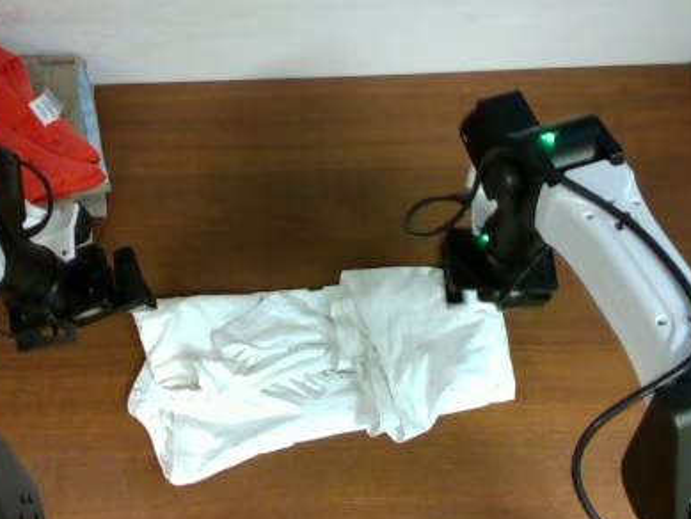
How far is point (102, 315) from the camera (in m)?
0.764
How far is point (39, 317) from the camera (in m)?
0.764
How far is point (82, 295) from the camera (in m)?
0.755
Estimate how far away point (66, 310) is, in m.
0.752
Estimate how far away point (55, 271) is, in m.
0.726
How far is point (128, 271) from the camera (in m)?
0.772
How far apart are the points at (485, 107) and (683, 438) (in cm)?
33.3
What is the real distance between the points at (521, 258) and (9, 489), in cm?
44.9
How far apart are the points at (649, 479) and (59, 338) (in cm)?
58.6
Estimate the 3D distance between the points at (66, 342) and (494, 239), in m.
0.449
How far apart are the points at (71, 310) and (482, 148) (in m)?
0.401
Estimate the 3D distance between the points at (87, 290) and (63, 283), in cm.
2.7
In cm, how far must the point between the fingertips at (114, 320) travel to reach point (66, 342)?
5.3
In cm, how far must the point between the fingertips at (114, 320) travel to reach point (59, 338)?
5.8
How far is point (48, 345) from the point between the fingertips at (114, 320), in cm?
7.4
